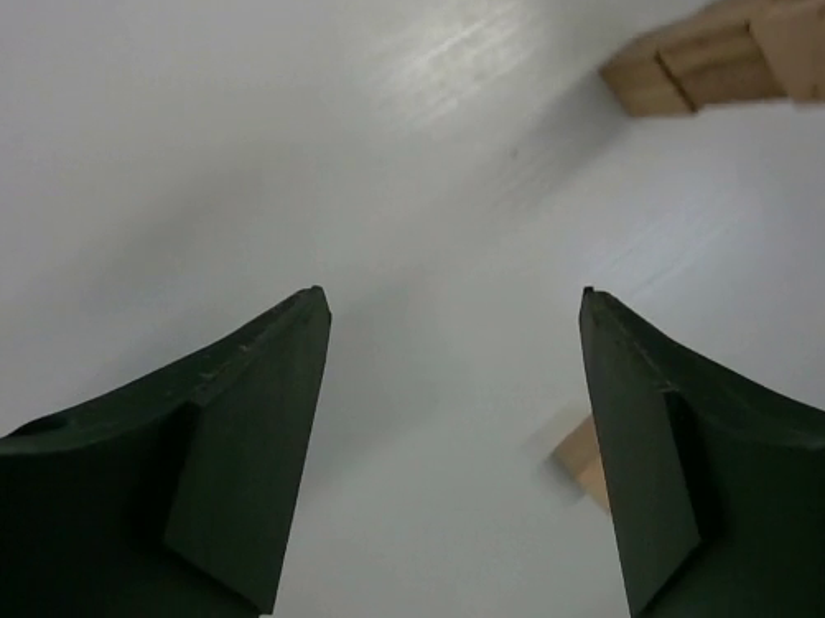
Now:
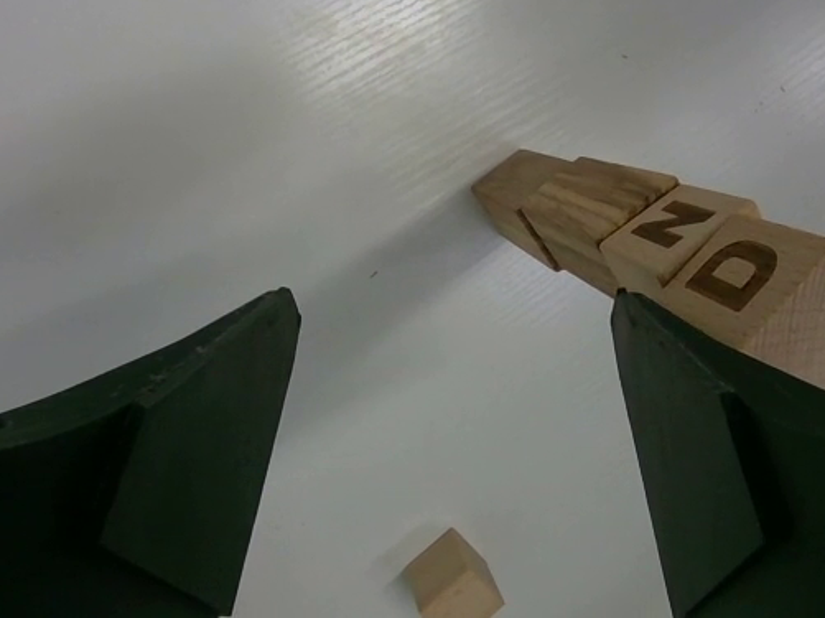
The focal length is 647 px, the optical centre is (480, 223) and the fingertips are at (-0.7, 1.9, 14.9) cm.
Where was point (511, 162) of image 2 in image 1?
[631, 44]
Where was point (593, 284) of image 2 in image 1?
[737, 97]
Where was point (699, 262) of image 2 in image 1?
out of view
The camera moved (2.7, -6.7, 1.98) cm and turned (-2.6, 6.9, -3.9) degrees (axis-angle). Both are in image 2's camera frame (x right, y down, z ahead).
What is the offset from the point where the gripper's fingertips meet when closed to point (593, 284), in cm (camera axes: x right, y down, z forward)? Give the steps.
In image 1: (737, 97)
Lens distortion: small
Without the rotation = (737, 97) rotated by (2.6, -6.9, 3.9) degrees = (661, 87)
Shift in y = 87 - 284 = -197 px
Pixels from centre = 87 - 223 = -136 px
Depth = (focal length * move down - pixels from centre * move ahead) / shift = (647 * (-6.7) - (-136) * 1.98) / (-197) = (-4334.9 - (-269.28)) / (-197) = -4065.62 / (-197) = 20.6 cm
Right of the camera = (x - centre x) * depth / focal length = (593 - 480) * 20.6 / 647 = 3.6 cm
Down from the camera = (y - centre y) * depth / focal length = (284 - 223) * 20.6 / 647 = 1.9 cm
Offset = (right, down, depth) - fingertips = (3.6, 1.9, 20.6) - (-0.7, 1.9, 14.9) = (4.3, 0.0, 5.7) cm
Between the fingers? no
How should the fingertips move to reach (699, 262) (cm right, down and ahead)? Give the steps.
In image 1: out of view, so can't triangulate
Depth: about 14.2 cm
Right of the camera = (x - centre x) * depth / focal length = (699 - 480) * 14.2 / 647 = 4.8 cm
Down from the camera = (y - centre y) * depth / focal length = (262 - 223) * 14.2 / 647 = 0.9 cm
Offset = (right, down, depth) - fingertips = (4.8, 0.9, 14.2) - (-0.7, 1.9, 14.9) = (5.5, -1.0, -0.7) cm
Between the fingers? no
